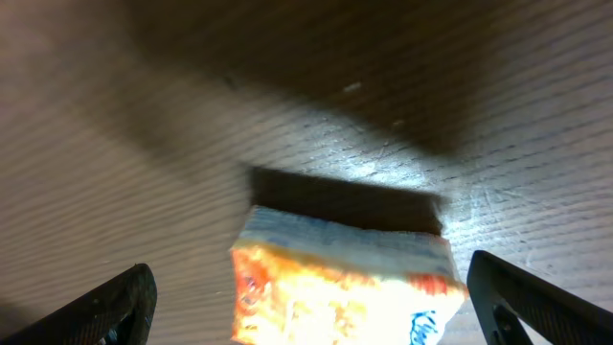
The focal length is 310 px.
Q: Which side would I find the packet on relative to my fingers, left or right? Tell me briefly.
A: My answer: right.
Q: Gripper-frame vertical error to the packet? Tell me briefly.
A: Estimate: 2 mm up.
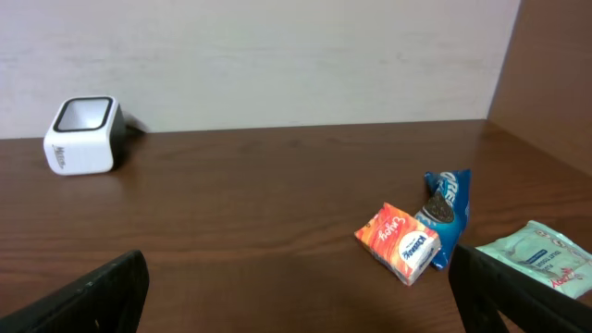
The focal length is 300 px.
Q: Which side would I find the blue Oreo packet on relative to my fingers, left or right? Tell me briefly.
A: My answer: right.
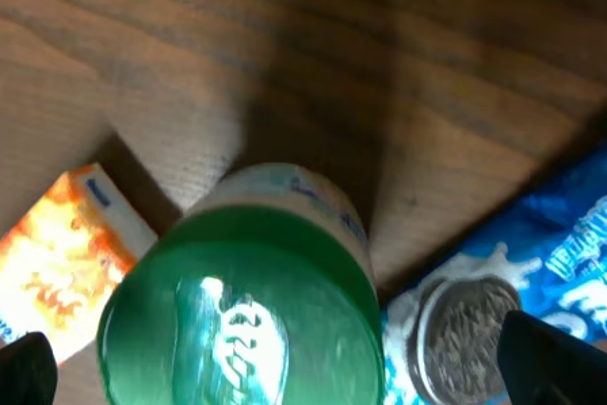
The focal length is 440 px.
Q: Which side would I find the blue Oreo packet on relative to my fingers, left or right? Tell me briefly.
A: My answer: right.
